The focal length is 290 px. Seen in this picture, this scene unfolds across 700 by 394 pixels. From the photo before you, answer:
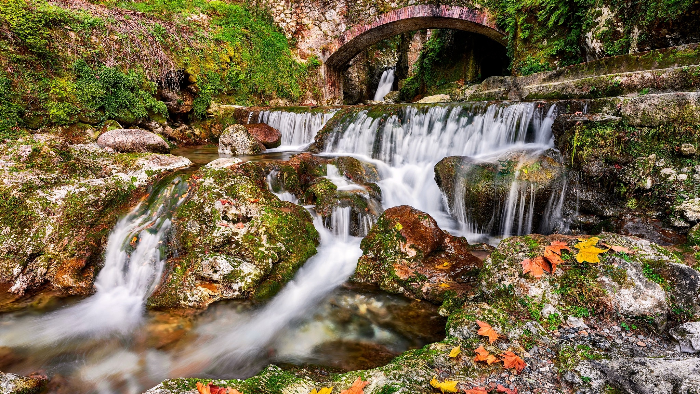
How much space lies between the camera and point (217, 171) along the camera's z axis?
402 centimetres

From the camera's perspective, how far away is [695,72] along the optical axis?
3.81 m

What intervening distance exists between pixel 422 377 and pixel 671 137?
13.6 ft

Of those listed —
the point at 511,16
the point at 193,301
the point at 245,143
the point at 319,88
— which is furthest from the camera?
the point at 319,88

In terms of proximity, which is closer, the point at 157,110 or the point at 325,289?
the point at 325,289

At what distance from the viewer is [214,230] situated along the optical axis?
3422 mm

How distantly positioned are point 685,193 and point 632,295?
2147 mm

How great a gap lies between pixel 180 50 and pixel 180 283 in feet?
30.7

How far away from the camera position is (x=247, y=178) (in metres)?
4.07

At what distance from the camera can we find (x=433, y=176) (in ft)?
18.3

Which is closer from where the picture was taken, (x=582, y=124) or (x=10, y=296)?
(x=10, y=296)

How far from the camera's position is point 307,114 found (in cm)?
884

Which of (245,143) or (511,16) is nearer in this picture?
(245,143)

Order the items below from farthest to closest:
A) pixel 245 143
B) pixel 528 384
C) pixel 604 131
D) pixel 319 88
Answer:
1. pixel 319 88
2. pixel 245 143
3. pixel 604 131
4. pixel 528 384

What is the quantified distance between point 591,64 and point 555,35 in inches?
137

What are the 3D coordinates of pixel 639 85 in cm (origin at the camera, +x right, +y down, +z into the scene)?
(439, -168, 441)

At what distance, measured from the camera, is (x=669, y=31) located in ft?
15.0

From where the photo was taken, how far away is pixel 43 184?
12.3 feet

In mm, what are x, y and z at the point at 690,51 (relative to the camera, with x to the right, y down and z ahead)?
(4812, -2046, 4105)

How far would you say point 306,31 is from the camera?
1282cm

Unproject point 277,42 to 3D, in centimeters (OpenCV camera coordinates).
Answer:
(-312, -666, 1259)

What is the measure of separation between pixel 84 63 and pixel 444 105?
885 cm

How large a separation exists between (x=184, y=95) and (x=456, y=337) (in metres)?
10.6
